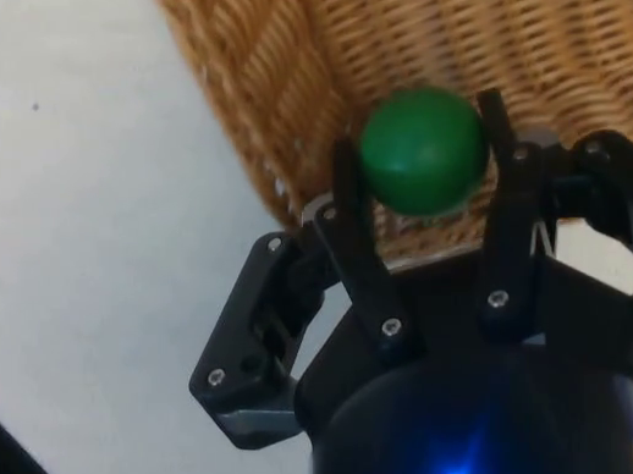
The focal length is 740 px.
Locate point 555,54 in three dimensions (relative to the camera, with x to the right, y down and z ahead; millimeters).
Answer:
(92, -70, 287)

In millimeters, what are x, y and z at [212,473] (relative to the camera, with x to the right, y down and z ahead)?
(-75, 169, 533)

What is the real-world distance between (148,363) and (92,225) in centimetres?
10.9

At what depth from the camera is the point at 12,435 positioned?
0.535m

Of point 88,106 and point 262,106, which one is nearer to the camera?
point 262,106

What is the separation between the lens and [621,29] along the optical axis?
0.916 feet

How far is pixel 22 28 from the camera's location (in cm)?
33.0

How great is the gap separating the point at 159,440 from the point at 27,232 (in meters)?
0.186

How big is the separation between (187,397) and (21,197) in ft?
0.552

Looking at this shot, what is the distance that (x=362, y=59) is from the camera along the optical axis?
29.9cm

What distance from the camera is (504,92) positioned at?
0.979 ft

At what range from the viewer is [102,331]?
451 millimetres

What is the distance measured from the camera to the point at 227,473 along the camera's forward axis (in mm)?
531

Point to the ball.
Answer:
(423, 149)

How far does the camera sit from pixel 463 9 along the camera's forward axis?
0.281m

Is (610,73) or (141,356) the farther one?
(141,356)

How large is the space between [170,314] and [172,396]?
0.076 meters

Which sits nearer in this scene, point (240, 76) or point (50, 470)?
point (240, 76)
